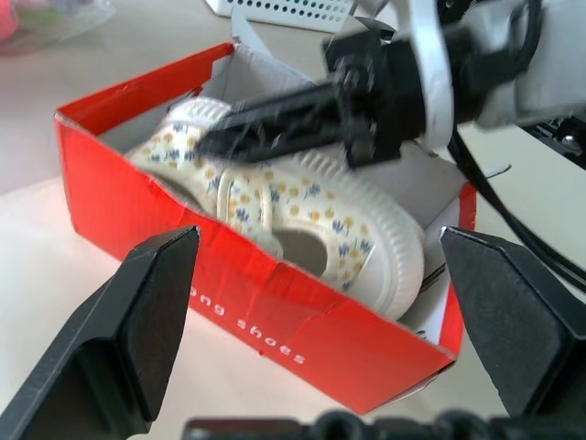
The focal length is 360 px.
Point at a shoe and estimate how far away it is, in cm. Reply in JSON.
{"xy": [351, 237], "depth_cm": 17.5}
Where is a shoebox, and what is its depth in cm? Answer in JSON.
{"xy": [364, 359], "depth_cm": 15.6}
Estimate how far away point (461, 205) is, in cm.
22.3
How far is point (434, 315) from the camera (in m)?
0.177
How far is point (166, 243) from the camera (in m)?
0.082
